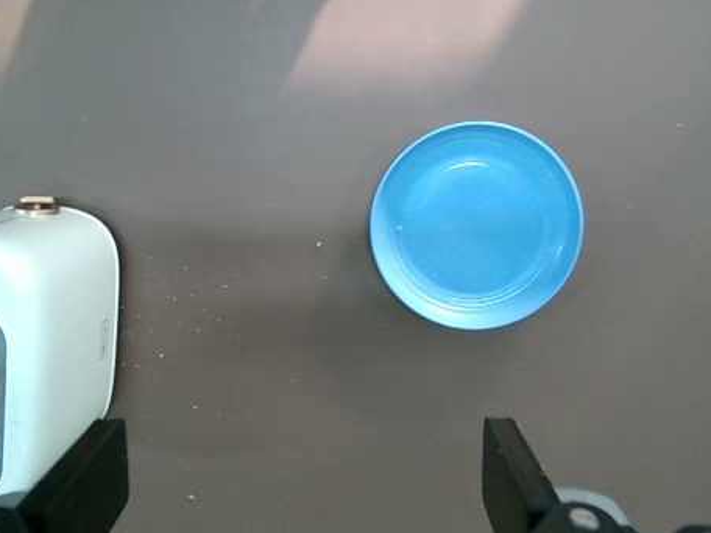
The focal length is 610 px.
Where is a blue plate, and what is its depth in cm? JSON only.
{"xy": [476, 211], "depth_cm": 58.3}
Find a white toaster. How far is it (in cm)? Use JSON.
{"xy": [19, 290], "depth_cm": 44.2}
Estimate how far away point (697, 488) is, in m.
0.620
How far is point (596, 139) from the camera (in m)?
0.580
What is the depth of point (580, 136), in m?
0.580
